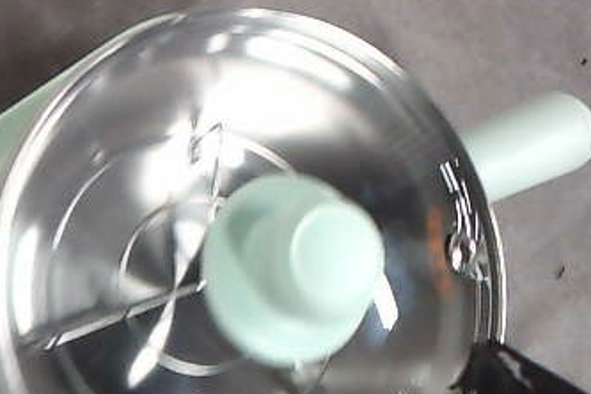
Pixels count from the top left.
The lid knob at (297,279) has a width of 45mm.
